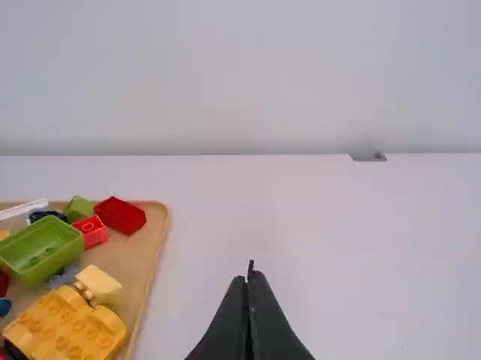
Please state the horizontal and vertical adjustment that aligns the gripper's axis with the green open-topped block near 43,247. 220 mm to the left; 128 mm down
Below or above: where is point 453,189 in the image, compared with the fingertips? above
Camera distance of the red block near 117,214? 376 mm
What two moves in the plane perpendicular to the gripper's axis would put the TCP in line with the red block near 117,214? 167 mm to the left; 129 mm down
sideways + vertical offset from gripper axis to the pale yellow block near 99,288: 138 mm to the left; 135 mm down
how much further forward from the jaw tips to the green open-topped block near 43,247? 182 mm
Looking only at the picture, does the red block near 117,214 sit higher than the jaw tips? yes
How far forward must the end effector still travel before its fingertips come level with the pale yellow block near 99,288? 130 mm
